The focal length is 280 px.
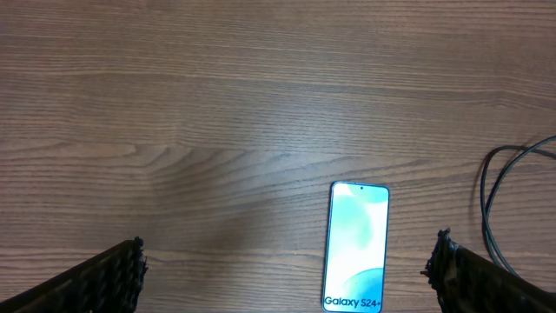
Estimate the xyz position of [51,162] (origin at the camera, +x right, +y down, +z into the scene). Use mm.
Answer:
(-265, 6, 326)

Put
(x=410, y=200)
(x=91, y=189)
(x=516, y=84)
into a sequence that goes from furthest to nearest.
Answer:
1. (x=516, y=84)
2. (x=410, y=200)
3. (x=91, y=189)

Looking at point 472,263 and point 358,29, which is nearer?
point 472,263

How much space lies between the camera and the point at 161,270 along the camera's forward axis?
0.328 m

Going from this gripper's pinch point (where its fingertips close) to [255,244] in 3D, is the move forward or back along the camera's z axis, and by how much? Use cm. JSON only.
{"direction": "forward", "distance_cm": 24.7}

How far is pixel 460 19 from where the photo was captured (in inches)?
15.62

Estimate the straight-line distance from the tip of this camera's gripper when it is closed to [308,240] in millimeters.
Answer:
267

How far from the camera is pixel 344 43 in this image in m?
0.376

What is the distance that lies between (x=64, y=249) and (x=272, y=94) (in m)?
0.304

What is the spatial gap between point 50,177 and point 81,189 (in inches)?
1.45

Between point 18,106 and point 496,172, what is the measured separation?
61.1 cm

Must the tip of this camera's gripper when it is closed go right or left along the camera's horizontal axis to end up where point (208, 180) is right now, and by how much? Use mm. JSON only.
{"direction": "left", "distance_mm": 84}

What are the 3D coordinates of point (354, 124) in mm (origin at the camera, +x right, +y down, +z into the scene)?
(99, -42, 368)

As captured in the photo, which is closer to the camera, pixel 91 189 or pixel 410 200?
pixel 91 189

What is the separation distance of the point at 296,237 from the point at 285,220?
2.6cm

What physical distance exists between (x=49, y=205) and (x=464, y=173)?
20.41 inches

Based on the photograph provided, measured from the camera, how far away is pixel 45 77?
333 mm

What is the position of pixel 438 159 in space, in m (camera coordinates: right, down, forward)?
(0.214, 0.003, 0.376)

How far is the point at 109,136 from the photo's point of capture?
33.5 centimetres

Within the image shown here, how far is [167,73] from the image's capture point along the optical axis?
34.9cm

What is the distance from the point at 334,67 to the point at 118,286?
1.154ft

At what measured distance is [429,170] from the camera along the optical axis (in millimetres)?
374

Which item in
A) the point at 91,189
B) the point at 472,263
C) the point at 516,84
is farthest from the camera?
the point at 516,84

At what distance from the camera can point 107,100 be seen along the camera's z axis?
1.110 feet

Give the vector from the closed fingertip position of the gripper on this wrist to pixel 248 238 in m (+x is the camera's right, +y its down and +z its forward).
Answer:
(-0.036, 0.065, 0.247)

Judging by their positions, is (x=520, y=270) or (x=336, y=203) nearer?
(x=336, y=203)

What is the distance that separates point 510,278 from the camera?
0.067 m
